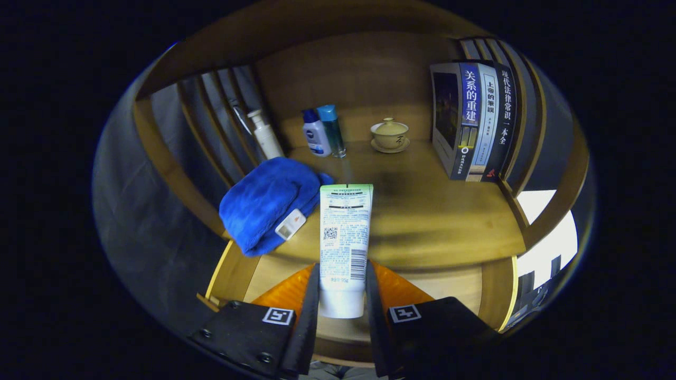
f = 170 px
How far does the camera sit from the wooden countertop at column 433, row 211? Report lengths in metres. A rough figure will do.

0.24

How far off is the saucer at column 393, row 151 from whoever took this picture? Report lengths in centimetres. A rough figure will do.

36

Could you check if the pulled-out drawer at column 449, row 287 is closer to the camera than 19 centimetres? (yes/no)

no

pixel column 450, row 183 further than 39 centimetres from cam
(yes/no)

no

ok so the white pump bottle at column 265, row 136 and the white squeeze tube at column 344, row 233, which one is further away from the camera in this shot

white pump bottle

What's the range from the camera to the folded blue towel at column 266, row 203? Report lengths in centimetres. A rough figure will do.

23

